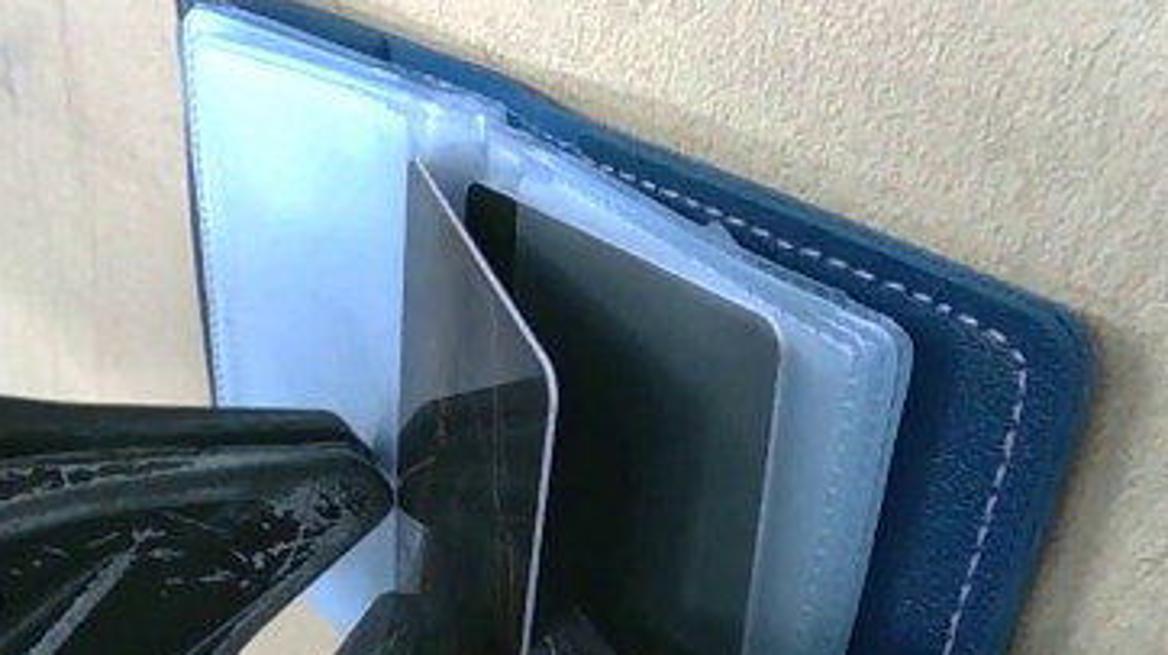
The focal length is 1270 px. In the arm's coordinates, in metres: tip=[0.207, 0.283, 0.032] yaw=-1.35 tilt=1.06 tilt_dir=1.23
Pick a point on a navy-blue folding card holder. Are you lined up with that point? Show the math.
Navy-blue folding card holder: at (1001, 359)
Spot straight below the gripper: (473, 616)
Gap right in the image ≈ 0.050 m
Gap up in the image ≈ 0.042 m
Image right, in the arm's axes = (cos(yaw), sin(yaw)) = (cos(-1.35), sin(-1.35)) = (0.219, -0.976)
Image up, in the arm's axes = (-sin(yaw), cos(yaw)) = (0.976, 0.219)
Move = gap right * image right + gap up * image up = 0.050 * (0.219, -0.976) + 0.042 * (0.976, 0.219) = (0.052, -0.040) m
New position = tip + move = (0.207, 0.283) + (0.052, -0.040) = (0.259, 0.243) m
Distance to move = sqrt(0.052^2 + (-0.040)^2) = 0.066 m
Lined up (within 0.02 m)? 0.066 >= 0.02, so no
